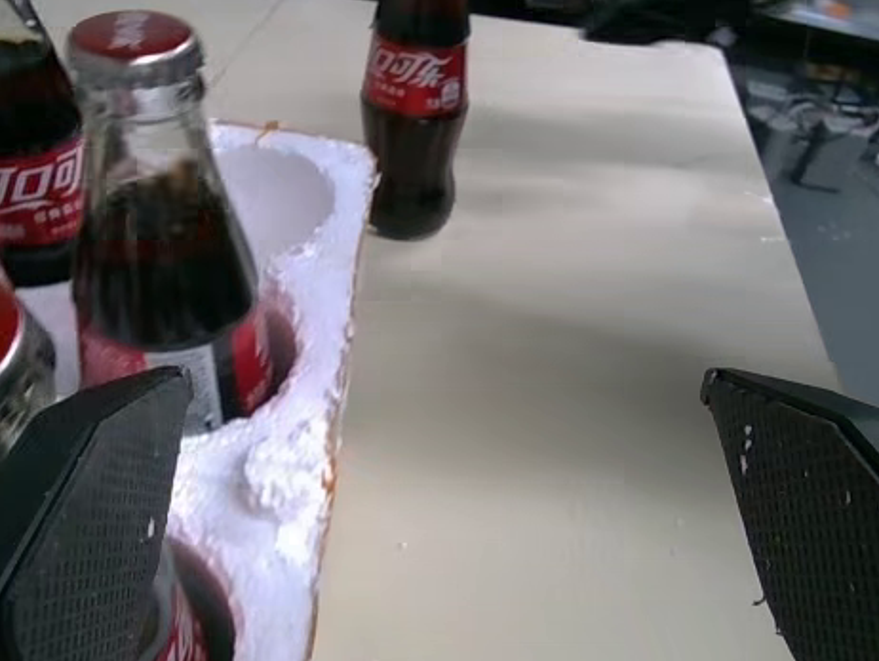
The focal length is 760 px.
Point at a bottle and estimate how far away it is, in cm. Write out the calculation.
Pixel: (415, 101)
Endpoints: (370, 55), (466, 58)
Span in the image = sqrt((466 - 370)^2 + (58 - 55)^2) = 96 px
Physical span: about 4.6 cm
Distance = focal length * physical span / span in the image = 760 * 4.6 / 96 = 36.4 cm
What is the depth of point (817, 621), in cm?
7.8
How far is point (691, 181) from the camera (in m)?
0.487
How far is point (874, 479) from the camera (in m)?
0.068
